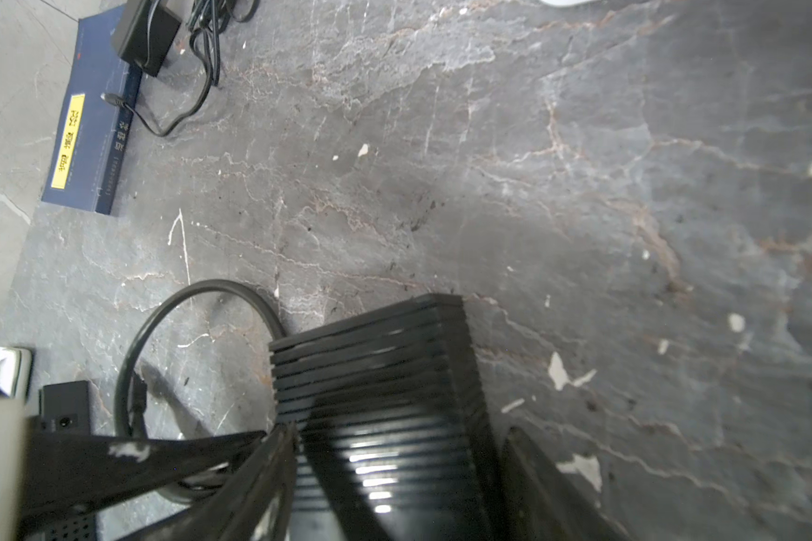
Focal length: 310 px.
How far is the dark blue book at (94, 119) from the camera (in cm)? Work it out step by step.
Real size: about 18.1 cm
Edges: (76, 208), (118, 7)
Size in the image = sqrt((118 - 76)^2 + (208 - 7)^2) = 205 px
Depth = focal length * real size / size in the image = 310 * 18.1 / 205 = 27.4 cm
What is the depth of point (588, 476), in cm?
8.6
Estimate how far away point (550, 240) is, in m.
0.10
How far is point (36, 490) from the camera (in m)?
0.09
